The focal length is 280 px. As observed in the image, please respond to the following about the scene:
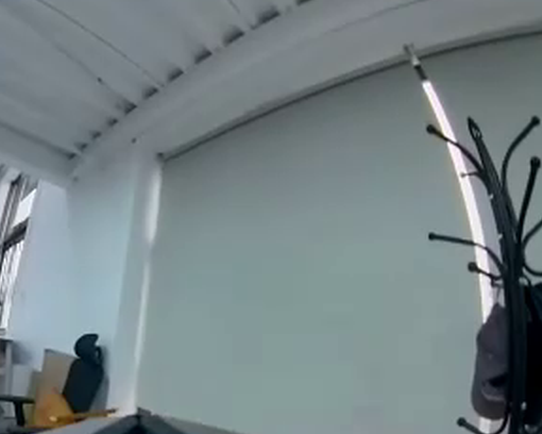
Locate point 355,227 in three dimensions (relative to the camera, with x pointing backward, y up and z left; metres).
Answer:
(-1.378, -0.041, -0.384)

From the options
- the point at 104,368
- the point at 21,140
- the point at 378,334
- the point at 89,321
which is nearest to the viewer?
the point at 378,334

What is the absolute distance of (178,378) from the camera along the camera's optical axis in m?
1.390

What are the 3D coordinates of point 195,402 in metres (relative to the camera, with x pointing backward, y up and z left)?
(-1.294, -0.990, 0.335)

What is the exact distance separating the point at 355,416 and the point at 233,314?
748mm

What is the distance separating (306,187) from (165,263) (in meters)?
1.000

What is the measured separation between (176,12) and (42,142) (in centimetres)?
187.8

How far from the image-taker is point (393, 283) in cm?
121.4

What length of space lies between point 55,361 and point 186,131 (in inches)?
82.67

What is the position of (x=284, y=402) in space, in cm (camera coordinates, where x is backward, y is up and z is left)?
(-115.6, -80.7, -11.5)

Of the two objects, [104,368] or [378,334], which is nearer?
[378,334]

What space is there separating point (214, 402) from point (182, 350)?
362 mm

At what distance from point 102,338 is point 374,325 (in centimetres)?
153.9

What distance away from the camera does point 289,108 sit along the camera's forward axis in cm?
182.5

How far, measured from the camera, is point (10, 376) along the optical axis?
1.506m

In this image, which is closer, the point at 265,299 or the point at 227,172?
the point at 265,299

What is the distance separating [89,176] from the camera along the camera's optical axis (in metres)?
2.375

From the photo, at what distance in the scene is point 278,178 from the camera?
5.458ft

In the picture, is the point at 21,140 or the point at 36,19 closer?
the point at 36,19

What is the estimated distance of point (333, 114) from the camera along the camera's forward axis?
65.84 inches

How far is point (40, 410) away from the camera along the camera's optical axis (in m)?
1.050

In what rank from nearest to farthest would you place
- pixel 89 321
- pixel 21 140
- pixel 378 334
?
pixel 378 334 → pixel 89 321 → pixel 21 140

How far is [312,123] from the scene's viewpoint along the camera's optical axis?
67.25 inches
